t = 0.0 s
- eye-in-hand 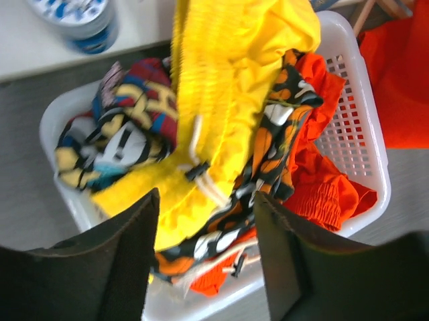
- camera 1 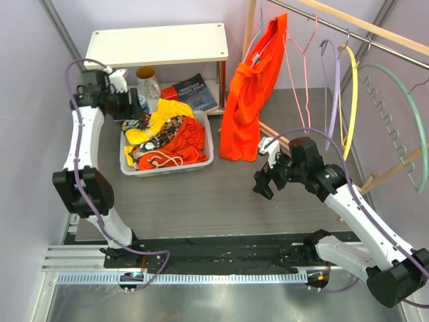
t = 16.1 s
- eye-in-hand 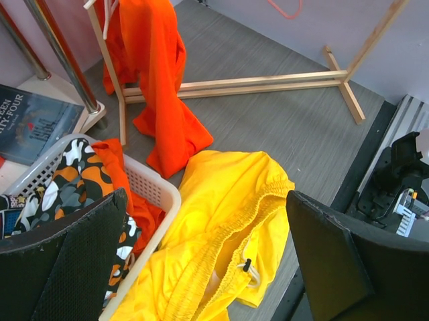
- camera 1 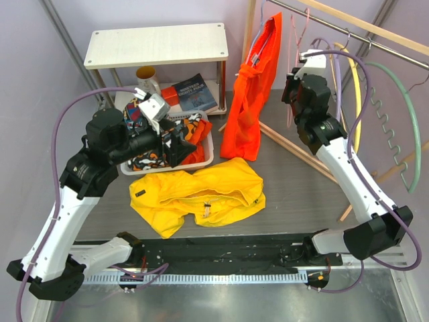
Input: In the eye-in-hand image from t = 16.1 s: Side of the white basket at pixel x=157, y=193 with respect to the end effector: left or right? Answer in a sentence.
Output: For the white basket at pixel x=157, y=193, it's left.
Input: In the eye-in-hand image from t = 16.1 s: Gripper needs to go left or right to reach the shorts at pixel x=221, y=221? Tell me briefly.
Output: Right.
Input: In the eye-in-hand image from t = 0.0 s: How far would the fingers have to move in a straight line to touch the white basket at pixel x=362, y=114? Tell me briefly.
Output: roughly 26.6 centimetres
